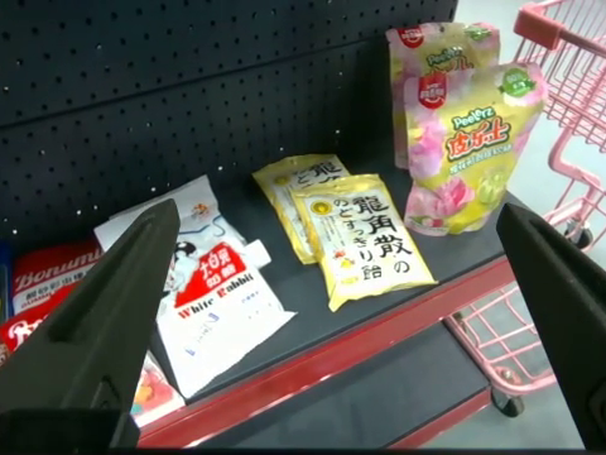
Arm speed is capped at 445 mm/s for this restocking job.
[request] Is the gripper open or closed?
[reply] Open
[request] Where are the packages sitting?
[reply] On a dark store shelf
[request] Which one is deeper in the image, the surface at <385, 437> or the surface at <333, 77>? Answer in a sentence.
[reply] It would be the surface at <385, 437>.
[request] how far is it the green-pink pouch at <456, 127> to the surface at <333, 77>
Roughly is fine. Tell me briefly.
[reply] 20 centimeters
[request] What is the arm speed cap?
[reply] 445 mm/s
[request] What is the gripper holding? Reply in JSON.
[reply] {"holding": null}
[request] Is the surface at <317, 374> nearer the camera than the surface at <359, 140> is? Answer yes or no.
[reply] yes
[request] Who is nearer to the camera, the green-pink pouch at <456, 127> or the surface at <557, 311>? Tell me briefly.
[reply] The surface at <557, 311>, it seems.
